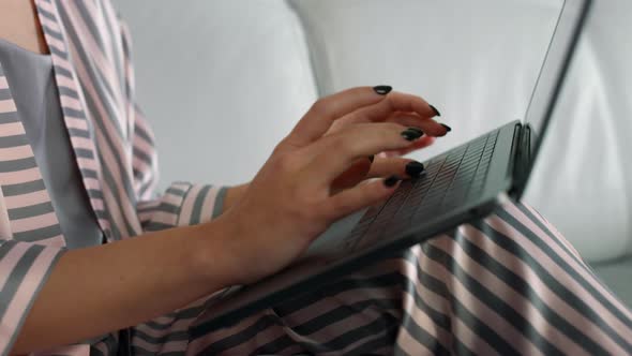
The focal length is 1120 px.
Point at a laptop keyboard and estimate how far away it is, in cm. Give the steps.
Location: (427, 192)
Opposite edges: (343, 248), (497, 138)
Apparent size = sqrt((497 - 343)^2 + (248 - 138)^2) = 189 px
Real size ≈ 17.0 cm
Distance = focal length * real size / apparent size = 1120 * 17.0 / 189 = 100.7 cm
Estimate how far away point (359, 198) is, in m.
0.964
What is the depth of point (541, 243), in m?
1.074
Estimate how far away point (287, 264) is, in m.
1.001
